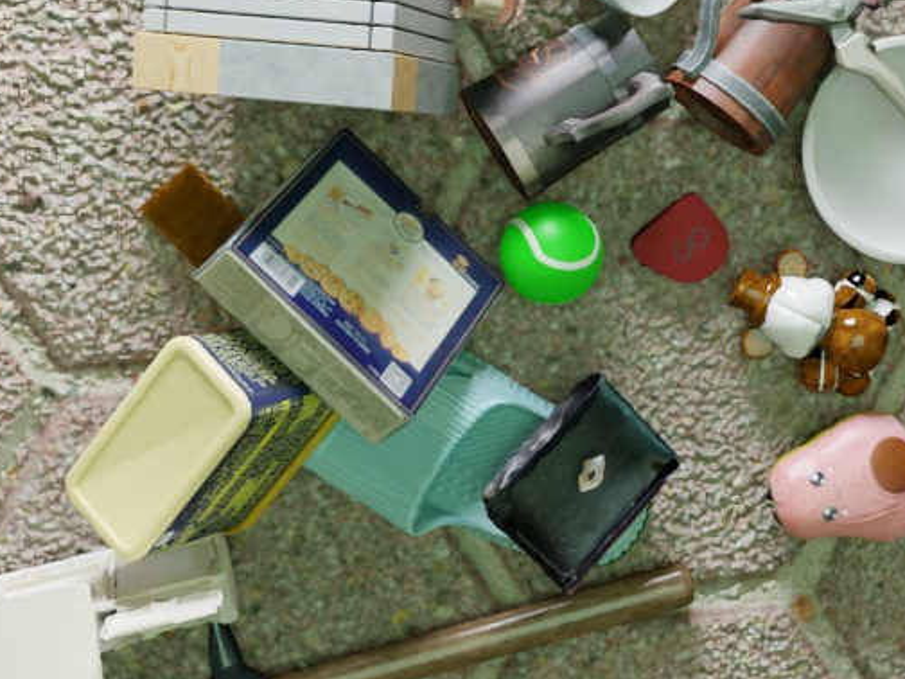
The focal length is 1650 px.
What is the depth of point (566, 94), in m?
0.973
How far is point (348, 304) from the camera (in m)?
0.963
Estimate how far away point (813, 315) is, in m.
1.052
